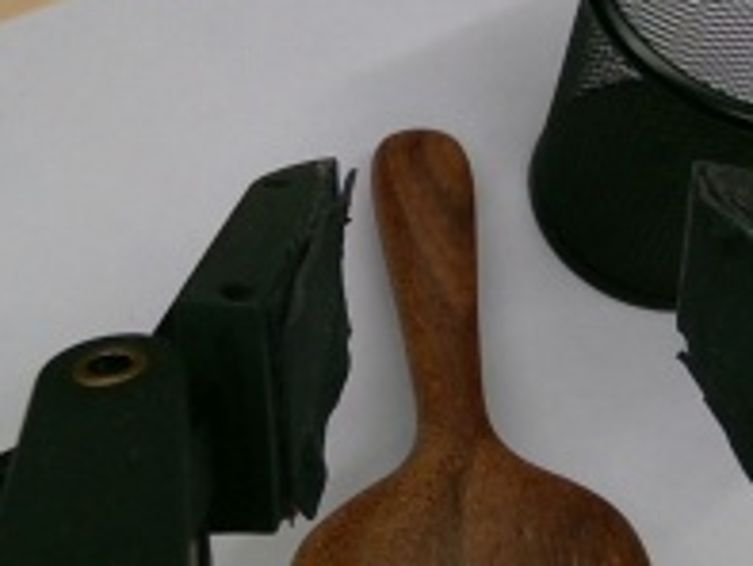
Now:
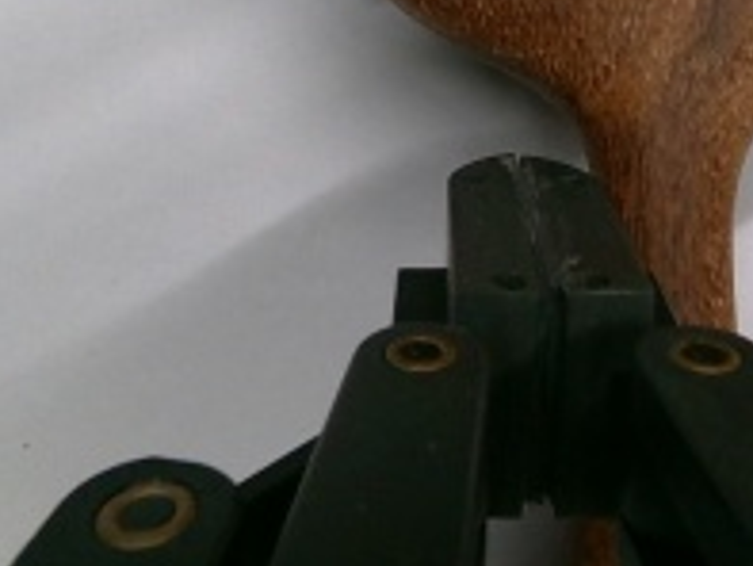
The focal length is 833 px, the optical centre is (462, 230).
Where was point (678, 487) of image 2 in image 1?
on the gripper
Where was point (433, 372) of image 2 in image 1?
on the gripper
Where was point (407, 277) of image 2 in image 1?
on the gripper
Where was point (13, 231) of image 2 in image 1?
out of view
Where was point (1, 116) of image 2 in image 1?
out of view
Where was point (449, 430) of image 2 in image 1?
on the gripper
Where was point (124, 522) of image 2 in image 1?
on the gripper
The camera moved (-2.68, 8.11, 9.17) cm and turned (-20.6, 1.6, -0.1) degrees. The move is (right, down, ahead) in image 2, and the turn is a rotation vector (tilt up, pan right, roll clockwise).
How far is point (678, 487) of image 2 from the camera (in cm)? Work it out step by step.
In image 1: it moves with the camera, so can't triangulate
Estimated depth ~ 6.5 cm
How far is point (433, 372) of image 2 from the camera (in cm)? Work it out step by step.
In image 1: it moves with the camera, so can't triangulate
Estimated depth ~ 7.2 cm
